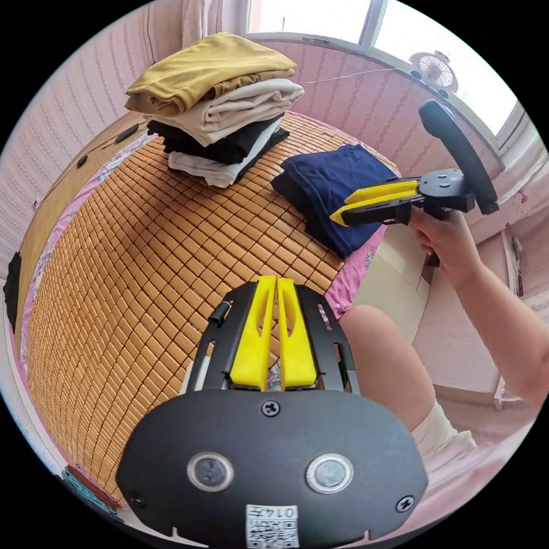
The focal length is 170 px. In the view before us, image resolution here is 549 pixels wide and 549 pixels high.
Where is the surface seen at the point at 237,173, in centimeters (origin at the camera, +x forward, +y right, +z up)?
(41.0, -10.1, 27.5)

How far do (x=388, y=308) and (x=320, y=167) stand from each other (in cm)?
114.0

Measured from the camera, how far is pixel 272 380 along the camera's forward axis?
0.294 metres

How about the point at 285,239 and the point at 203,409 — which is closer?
the point at 203,409

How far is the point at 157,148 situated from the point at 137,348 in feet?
2.455

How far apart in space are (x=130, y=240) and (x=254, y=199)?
37.0cm

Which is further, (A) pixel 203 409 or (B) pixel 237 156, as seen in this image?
(B) pixel 237 156

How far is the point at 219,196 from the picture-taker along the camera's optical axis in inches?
16.24

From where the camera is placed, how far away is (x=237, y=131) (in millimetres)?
300

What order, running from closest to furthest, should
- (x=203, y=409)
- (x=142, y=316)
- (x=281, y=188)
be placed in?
1. (x=203, y=409)
2. (x=142, y=316)
3. (x=281, y=188)

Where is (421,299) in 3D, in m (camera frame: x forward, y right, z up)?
(1.082, 1.232, -0.211)

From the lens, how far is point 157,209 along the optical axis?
15.63 inches

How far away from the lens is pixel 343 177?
38.4 centimetres

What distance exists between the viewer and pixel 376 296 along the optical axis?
109.1 cm

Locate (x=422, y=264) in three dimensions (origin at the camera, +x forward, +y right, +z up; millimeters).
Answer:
(1181, 1351, 90)

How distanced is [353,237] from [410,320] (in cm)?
120.3

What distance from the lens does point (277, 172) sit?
1.461ft

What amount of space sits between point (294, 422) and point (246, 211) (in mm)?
420

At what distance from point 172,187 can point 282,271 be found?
0.425m

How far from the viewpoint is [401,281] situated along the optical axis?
112.9 cm

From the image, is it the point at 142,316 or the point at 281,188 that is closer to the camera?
the point at 142,316

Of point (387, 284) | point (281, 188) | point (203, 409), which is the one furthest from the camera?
point (387, 284)

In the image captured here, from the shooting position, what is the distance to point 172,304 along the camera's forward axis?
32.8 cm
